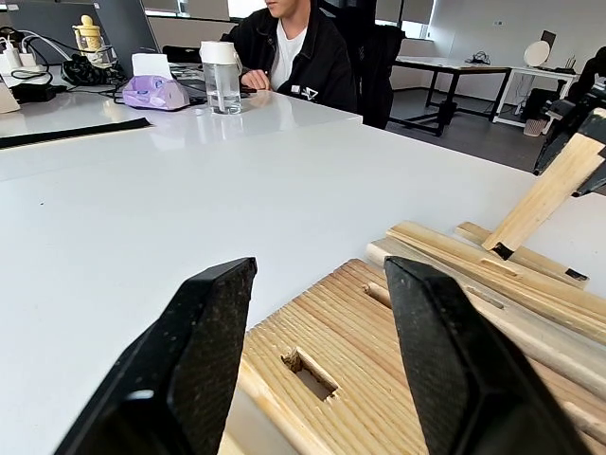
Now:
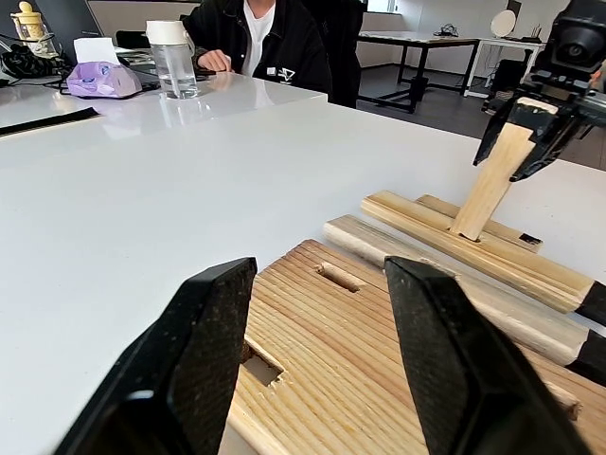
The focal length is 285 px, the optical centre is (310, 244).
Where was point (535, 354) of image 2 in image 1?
[588, 394]
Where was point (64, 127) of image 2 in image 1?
[115, 135]
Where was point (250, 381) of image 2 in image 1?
[307, 395]
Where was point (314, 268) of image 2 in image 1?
[361, 288]
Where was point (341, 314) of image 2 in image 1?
[390, 336]
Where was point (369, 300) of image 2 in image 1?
hidden
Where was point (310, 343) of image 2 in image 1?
[362, 362]
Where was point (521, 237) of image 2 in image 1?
[567, 272]
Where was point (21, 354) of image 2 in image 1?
[82, 348]
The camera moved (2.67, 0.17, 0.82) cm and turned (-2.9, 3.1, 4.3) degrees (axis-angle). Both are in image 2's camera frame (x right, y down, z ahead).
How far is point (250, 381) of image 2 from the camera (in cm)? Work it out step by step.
Match in image 1: (307, 395)
Lens distortion: small
With the camera's turn undone = (307, 395) rotated by (2.9, -3.1, -4.3) degrees = (302, 378)
Disparity in x = 302 - 250 = 52 px
Pixels from centre = 302 - 310 = -8 px
Depth = (focal length * move right - pixels from centre * move ahead) / disparity = (285 * 2.67 - (-8) * 0.82) / 52 = (760.95 - (-6.56)) / 52 = 767.51 / 52 = 14.8 cm
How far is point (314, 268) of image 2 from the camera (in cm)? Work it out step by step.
Match in image 1: (361, 288)
Lens distortion: small
With the camera's turn undone = (361, 288) rotated by (2.9, -3.1, -4.3) degrees = (348, 270)
Disparity in x = 348 - 314 = 34 px
Pixels from centre = 348 - 310 = 38 px
Depth = (focal length * move right - pixels from centre * move ahead) / disparity = (285 * 2.67 - 38 * 0.82) / 34 = (760.95 - 31.16) / 34 = 729.79 / 34 = 21.5 cm
